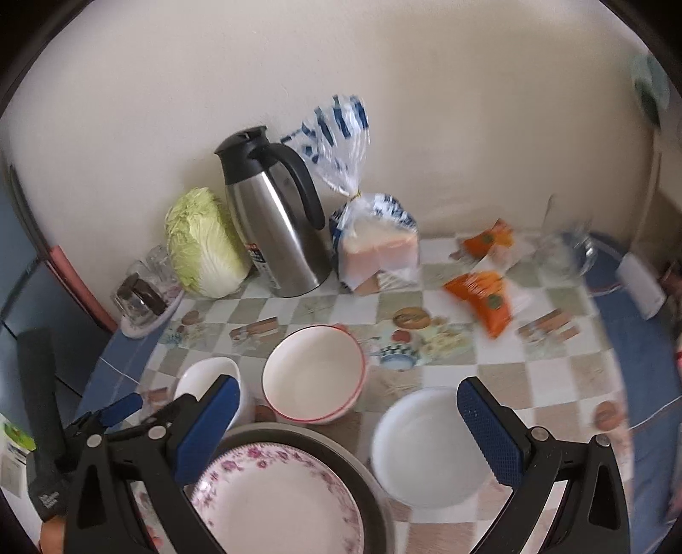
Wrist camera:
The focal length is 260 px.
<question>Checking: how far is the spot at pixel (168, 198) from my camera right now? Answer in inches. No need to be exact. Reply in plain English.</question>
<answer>Roughly 20 in.</answer>
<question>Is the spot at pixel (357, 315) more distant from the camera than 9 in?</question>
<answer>yes</answer>
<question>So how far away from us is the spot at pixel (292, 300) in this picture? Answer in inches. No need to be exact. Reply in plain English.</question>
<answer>The depth is 17 in.</answer>
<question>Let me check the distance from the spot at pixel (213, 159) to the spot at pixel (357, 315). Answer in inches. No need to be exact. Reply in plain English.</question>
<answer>Somewhere around 16 in.</answer>
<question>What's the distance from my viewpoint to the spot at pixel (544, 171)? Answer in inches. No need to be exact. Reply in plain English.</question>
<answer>About 13 in.</answer>
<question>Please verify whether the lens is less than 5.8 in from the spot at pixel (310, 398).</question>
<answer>no</answer>
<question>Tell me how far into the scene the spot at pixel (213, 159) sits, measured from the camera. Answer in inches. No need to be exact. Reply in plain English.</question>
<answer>I'd estimate 16 in.</answer>
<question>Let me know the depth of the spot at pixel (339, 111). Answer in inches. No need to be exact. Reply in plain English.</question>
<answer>Its depth is about 9 in.</answer>
